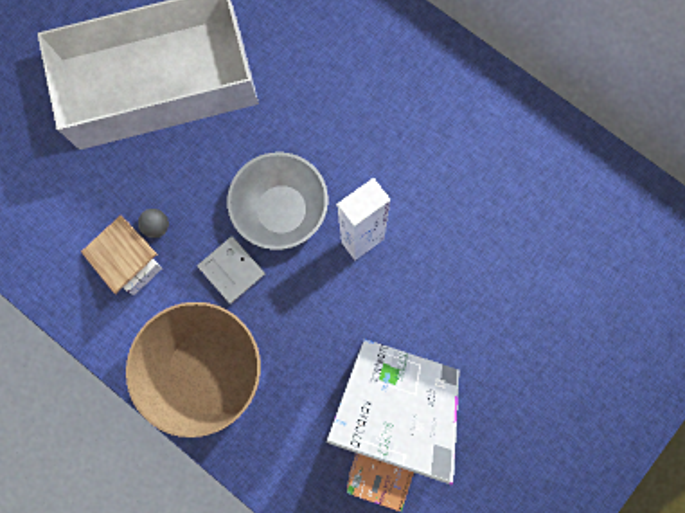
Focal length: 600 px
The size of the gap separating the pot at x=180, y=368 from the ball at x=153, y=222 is 0.127 m.
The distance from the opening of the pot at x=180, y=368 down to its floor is 0.087 m.
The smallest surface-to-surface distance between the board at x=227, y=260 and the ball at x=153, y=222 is 0.064 m.
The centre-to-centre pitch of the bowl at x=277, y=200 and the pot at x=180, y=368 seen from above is 0.242 m.
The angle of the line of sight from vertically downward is 14°.
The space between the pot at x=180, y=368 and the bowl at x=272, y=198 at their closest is 0.102 m.
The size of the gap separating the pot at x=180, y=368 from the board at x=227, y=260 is 0.029 m.
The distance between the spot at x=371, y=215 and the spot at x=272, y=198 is 0.221 m.
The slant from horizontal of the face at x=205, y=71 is 0°.
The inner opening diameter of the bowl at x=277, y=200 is 0.126 m.
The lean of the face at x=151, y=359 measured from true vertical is 14°.
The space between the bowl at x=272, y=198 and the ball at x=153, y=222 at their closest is 0.089 m.
